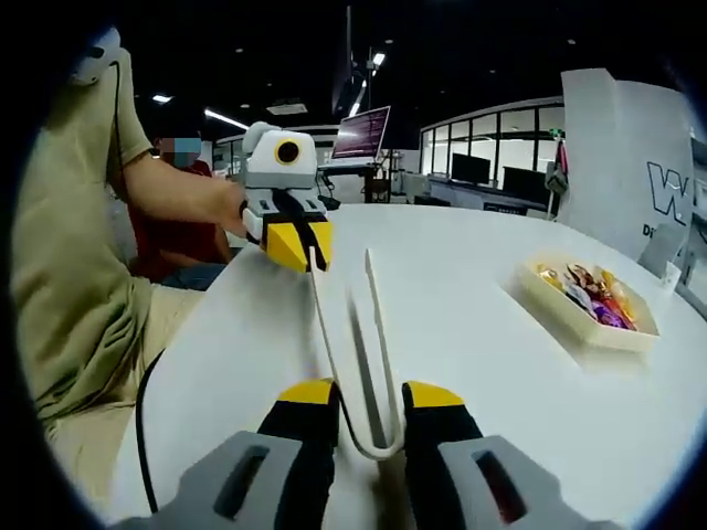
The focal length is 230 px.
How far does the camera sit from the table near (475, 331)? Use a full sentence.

The table near (475, 331) has a depth from the camera of 0.17 m.

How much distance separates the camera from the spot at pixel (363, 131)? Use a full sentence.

From the lens, the spot at pixel (363, 131) is about 0.82 m away.

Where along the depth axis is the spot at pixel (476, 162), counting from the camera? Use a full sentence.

The picture puts the spot at pixel (476, 162) at a depth of 2.45 m.

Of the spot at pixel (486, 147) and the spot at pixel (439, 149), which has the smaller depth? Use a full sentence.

Of the spot at pixel (486, 147) and the spot at pixel (439, 149), nearest the camera position is the spot at pixel (486, 147).

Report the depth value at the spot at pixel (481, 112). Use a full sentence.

The spot at pixel (481, 112) is at a depth of 3.48 m.

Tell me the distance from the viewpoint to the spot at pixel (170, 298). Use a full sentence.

The camera is separated from the spot at pixel (170, 298) by 0.27 m.

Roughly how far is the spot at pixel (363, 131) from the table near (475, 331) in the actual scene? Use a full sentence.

The actual distance between the spot at pixel (363, 131) and the table near (475, 331) is close to 0.91 m.

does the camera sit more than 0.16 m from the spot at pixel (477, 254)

yes

